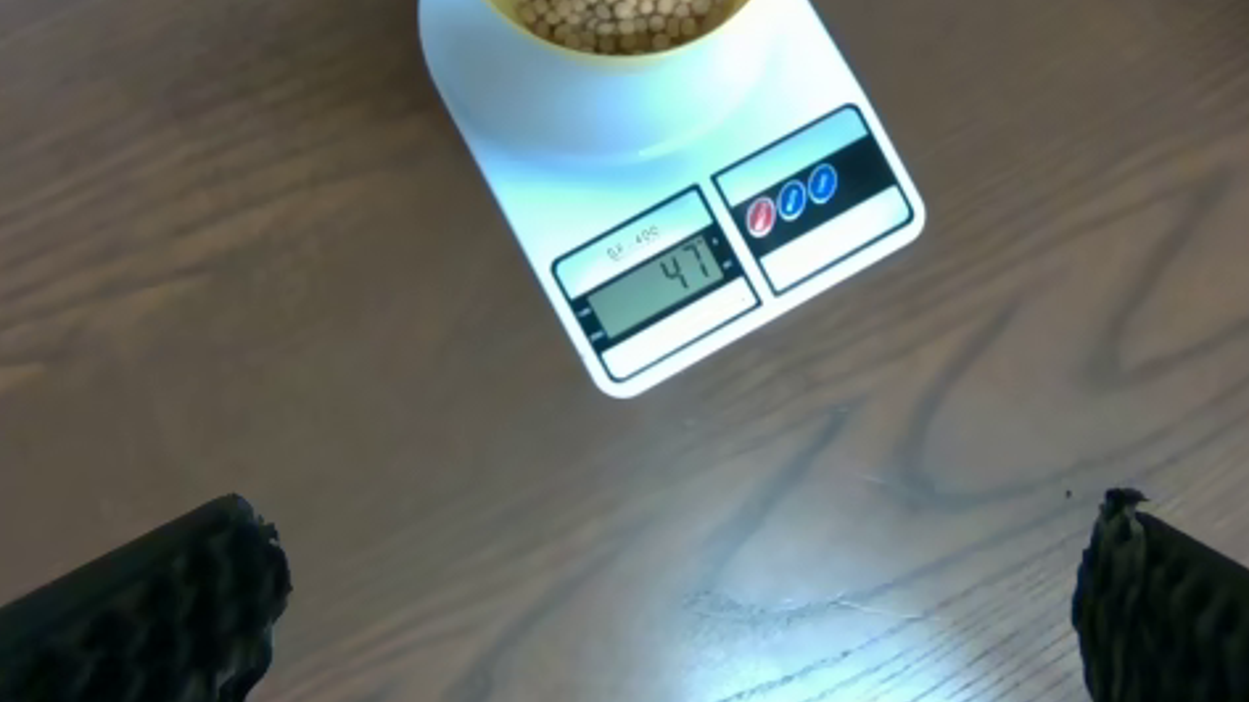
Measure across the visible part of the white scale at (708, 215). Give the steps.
Physical size ≈ 15.0 cm
Edge pixels: (490, 184), (813, 10)
Size in pixels = √((813 − 490)² + (184 − 10)²) = 367 px
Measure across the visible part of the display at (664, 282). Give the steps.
Physical size ≈ 5.0 cm
Edge pixels: (600, 318), (711, 257)
Size in pixels = √((711 − 600)² + (318 − 257)²) = 127 px
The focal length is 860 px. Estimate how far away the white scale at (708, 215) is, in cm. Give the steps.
Distance = focal length × physical size ÷ size in pixels = 860 × 15.0 ÷ 367 = 35.1 cm
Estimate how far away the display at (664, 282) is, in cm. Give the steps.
Distance = focal length × physical size ÷ size in pixels = 860 × 5.0 ÷ 127 = 33.9 cm
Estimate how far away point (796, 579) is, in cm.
34.1
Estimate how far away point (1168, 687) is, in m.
0.084
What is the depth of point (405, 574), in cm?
33.8
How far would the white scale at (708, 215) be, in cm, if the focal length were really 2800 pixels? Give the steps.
Distance = focal length × physical size ÷ size in pixels = 2800 × 15.0 ÷ 367 = 114.4 cm
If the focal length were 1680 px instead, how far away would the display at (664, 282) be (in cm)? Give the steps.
Distance = focal length × physical size ÷ size in pixels = 1680 × 5.0 ÷ 127 = 66.1 cm
